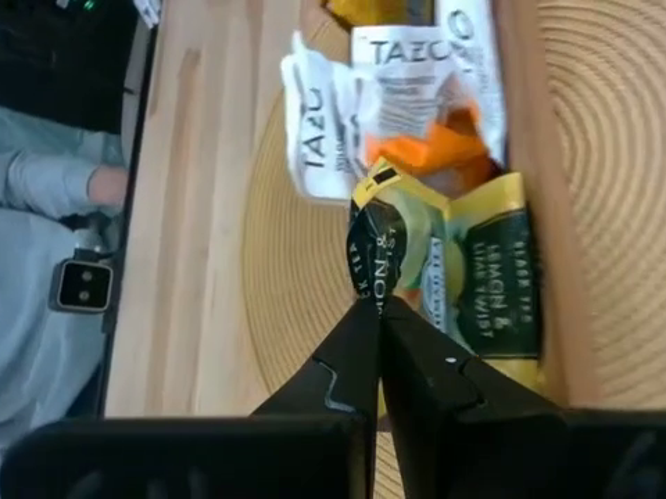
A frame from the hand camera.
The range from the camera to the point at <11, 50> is 619 mm.
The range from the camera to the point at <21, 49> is 626 mm.
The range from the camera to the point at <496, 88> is 180 mm.
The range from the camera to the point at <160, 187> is 435 mm.
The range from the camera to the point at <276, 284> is 293 mm.
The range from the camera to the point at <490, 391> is 64 mm.
